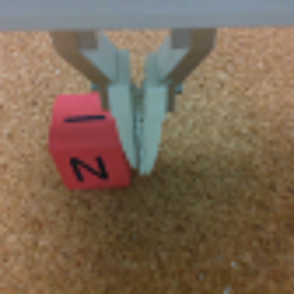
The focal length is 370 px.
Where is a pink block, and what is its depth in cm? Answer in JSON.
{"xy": [85, 148], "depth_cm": 16.2}
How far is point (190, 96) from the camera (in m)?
0.234
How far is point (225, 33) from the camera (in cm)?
27.1
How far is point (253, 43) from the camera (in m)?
0.263
